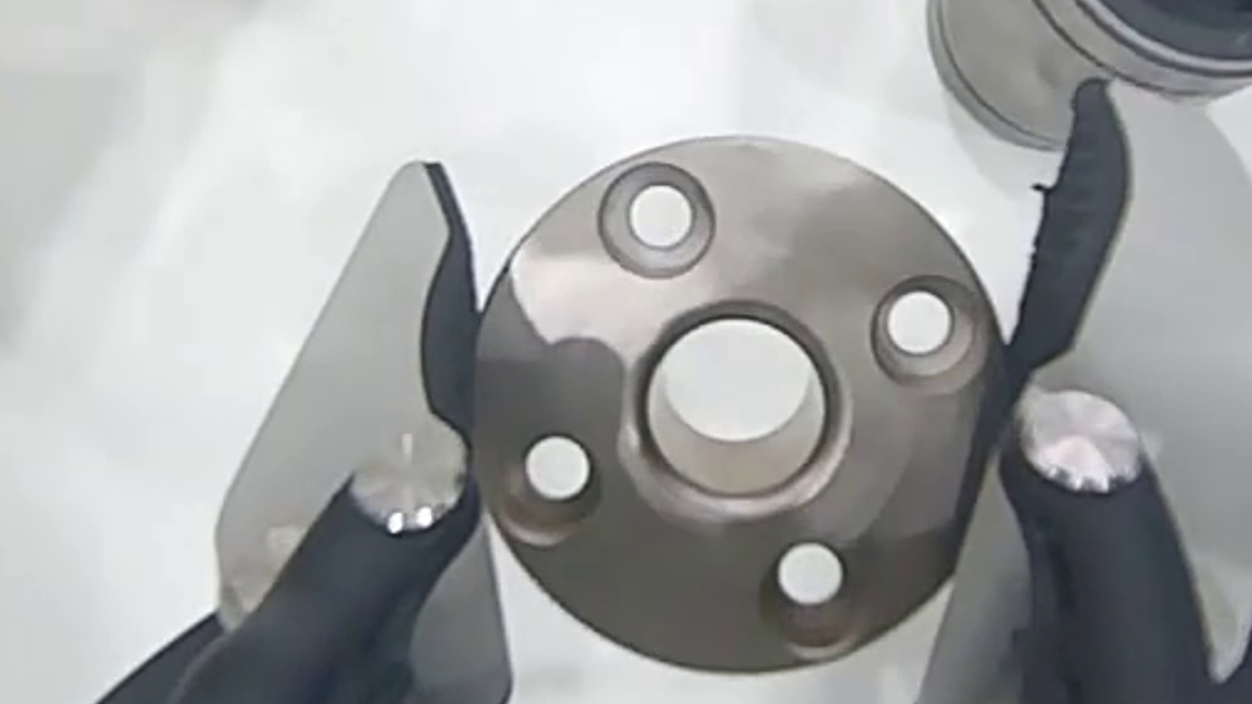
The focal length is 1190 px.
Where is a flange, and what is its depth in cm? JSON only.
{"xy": [591, 345], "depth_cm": 11.2}
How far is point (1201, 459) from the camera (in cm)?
8.8
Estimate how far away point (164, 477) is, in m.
0.222
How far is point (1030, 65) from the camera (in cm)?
19.1
